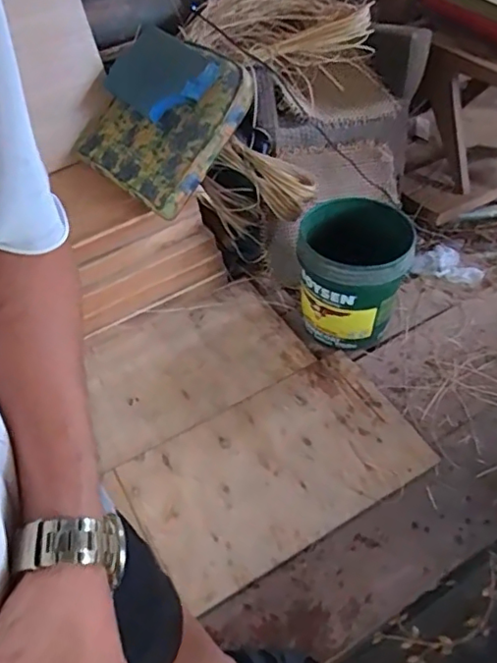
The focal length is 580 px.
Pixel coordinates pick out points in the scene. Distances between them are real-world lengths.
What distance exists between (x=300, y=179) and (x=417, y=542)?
0.970m

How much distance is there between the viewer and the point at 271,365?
152.6 centimetres

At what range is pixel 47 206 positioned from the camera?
34.3 centimetres

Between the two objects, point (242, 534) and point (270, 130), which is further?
point (270, 130)

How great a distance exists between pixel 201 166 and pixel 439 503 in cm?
97.6

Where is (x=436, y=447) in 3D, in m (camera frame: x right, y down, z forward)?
(0.447, 0.275, 1.396)

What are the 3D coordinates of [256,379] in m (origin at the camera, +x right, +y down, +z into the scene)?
(0.021, 0.123, 1.487)

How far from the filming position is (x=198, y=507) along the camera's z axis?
131.3 centimetres

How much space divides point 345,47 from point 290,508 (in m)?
1.250

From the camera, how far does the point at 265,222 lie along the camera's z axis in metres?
1.733

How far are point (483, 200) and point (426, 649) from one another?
6.360 feet

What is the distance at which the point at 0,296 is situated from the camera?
1.174ft

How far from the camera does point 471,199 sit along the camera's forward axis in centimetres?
201.6

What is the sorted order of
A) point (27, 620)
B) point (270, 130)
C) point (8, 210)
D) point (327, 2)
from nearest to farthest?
1. point (27, 620)
2. point (8, 210)
3. point (270, 130)
4. point (327, 2)

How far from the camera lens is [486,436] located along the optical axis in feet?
4.672

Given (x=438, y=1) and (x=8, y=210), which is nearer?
(x=8, y=210)

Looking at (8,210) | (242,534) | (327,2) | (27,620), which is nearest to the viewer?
(27,620)

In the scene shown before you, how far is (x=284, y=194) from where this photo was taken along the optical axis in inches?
63.75

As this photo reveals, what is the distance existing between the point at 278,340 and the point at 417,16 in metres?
1.322

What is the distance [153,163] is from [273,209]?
14.81 inches

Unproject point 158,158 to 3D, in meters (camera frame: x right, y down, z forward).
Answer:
(-0.237, -0.456, 1.499)

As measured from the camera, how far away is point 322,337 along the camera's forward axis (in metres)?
1.589

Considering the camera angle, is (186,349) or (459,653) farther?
(186,349)
